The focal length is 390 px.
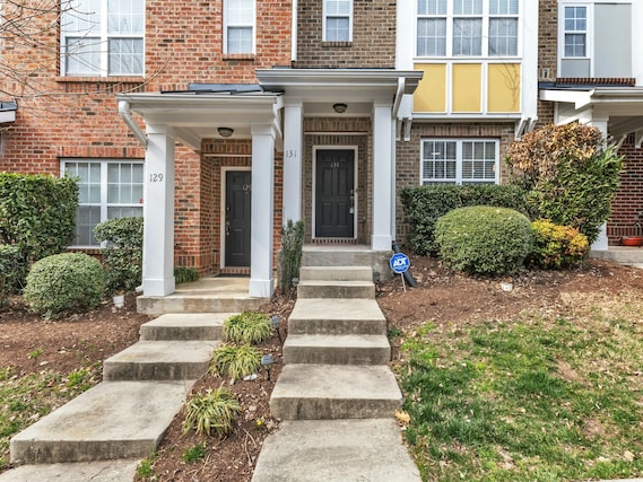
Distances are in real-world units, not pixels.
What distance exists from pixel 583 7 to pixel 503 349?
10203 millimetres

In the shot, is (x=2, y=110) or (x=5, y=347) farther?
(x=2, y=110)

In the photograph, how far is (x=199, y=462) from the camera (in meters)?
3.07

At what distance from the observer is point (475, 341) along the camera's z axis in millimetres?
4555

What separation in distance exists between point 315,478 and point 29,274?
536 centimetres

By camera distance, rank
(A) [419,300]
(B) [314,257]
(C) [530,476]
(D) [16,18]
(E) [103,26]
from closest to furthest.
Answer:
1. (C) [530,476]
2. (D) [16,18]
3. (A) [419,300]
4. (B) [314,257]
5. (E) [103,26]

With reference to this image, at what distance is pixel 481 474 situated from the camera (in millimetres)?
2861

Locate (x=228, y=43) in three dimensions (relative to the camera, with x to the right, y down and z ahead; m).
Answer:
(-2.07, -4.43, 8.64)

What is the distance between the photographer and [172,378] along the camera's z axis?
14.3 feet

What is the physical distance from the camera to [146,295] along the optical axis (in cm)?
613

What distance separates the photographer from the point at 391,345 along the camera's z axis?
461cm

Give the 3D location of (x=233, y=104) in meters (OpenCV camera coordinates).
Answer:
(-1.35, -2.10, 5.91)

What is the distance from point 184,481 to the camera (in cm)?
291

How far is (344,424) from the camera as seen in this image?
3.45 m

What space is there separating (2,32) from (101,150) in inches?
164

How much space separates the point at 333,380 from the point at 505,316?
2.68 metres

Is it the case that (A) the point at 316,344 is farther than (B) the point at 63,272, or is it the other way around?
(B) the point at 63,272

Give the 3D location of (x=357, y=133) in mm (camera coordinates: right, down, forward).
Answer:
(872, -2581, 9264)

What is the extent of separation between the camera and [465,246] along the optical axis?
6297 mm

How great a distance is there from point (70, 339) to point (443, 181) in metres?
8.00

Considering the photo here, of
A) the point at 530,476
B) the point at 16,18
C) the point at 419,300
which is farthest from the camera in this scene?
the point at 419,300

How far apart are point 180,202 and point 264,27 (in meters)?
4.25
